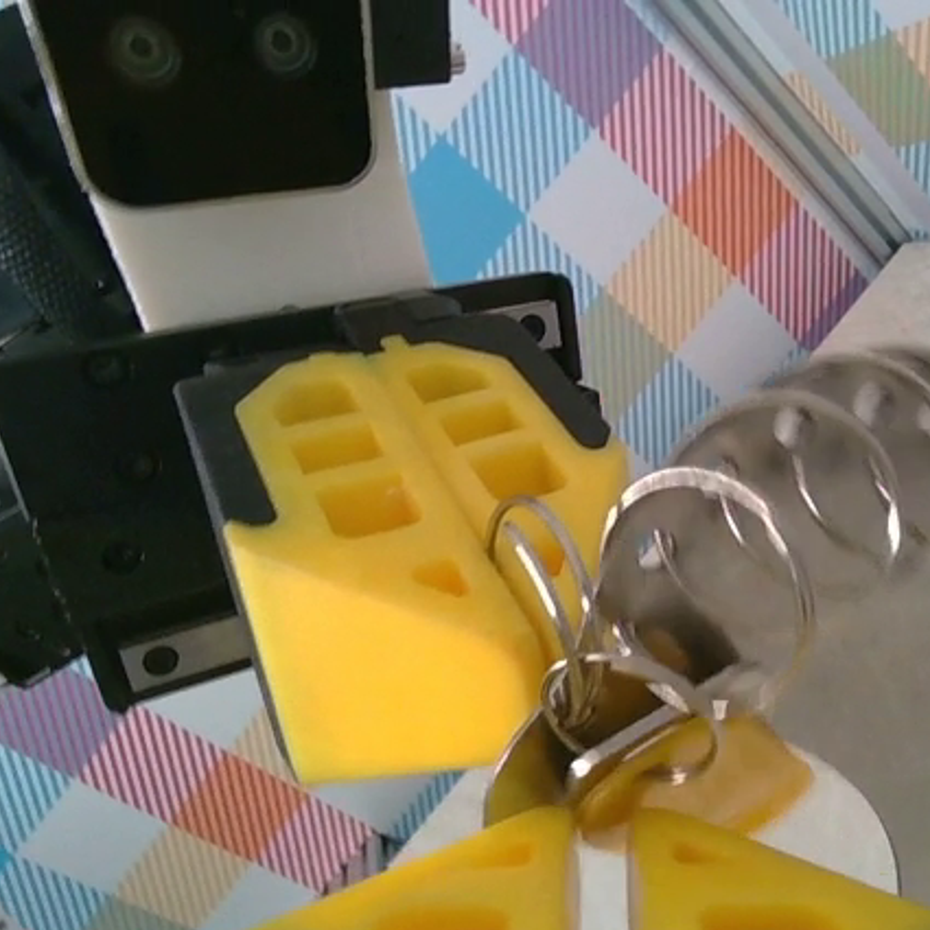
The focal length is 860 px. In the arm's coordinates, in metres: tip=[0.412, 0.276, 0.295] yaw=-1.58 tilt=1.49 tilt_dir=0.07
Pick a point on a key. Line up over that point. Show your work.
Key: at (738, 771)
Going straight down, the gripper lands at: (603, 852)
Error right in the image ≈ 0.016 m
Error up in the image ≈ 0.005 m
Image right, in the arm's axes = (cos(yaw), sin(yaw)) = (cos(-1.58), sin(-1.58)) = (-0.009, -1.000)
Image up, in the arm's axes = (-sin(yaw), cos(yaw)) = (1.000, -0.009)
Move = error right × image right + error up × image up = 0.016 × (-0.009, -1.000) + 0.005 × (1.000, -0.009) = (0.005, -0.016) m
New position = tip + move = (0.412, 0.276) + (0.005, -0.016) = (0.417, 0.260) m
Length of the move = √(0.005² + (-0.016)²) = 0.017 m
Already lined up (within 0.02 m)? 0.017 < 0.02, so yes
